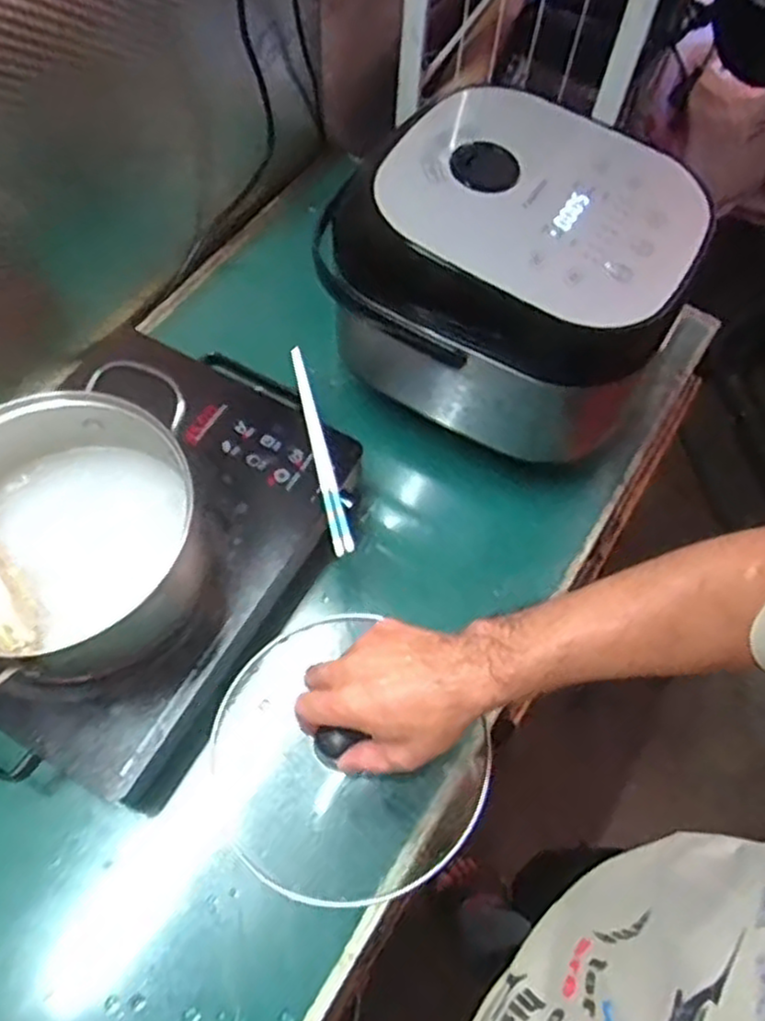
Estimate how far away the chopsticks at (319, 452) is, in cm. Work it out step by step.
Edges: (294, 346), (345, 555)
True size: about 21.1 cm
Apparent size = sqrt((345 - 294)^2 + (555 - 346)^2) = 215 px
Focal length: about 740 px
Depth = focal length * true size / apparent size = 740 * 21.1 / 215 = 72.6 cm
